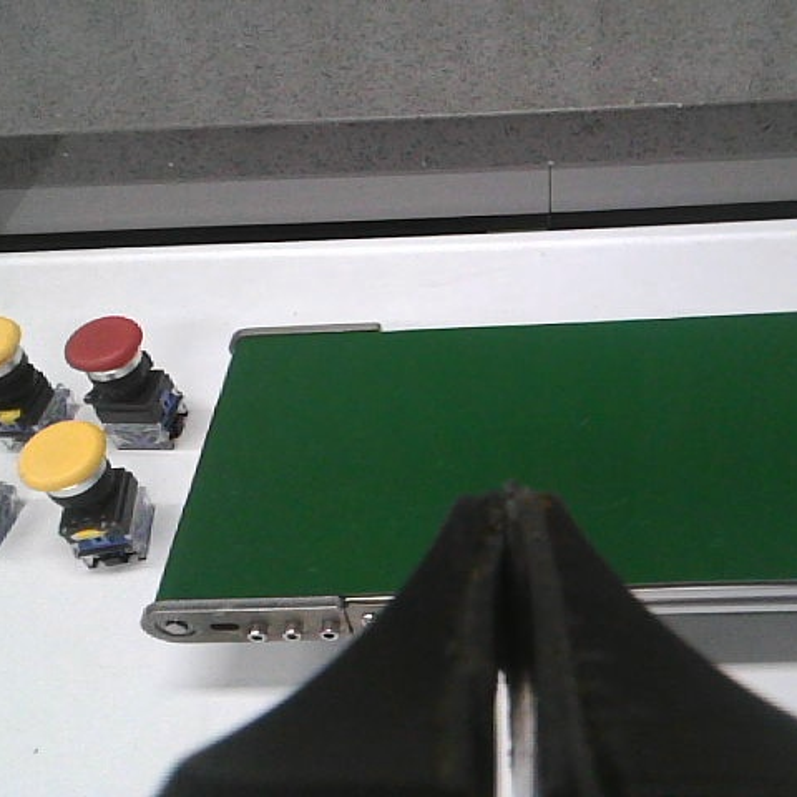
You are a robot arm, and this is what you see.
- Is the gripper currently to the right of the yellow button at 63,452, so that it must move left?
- Yes.
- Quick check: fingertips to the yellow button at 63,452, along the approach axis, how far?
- Roughly 9.4 inches.
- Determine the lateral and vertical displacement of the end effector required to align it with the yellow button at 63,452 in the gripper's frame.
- Left 7.5 inches; down 3.7 inches.
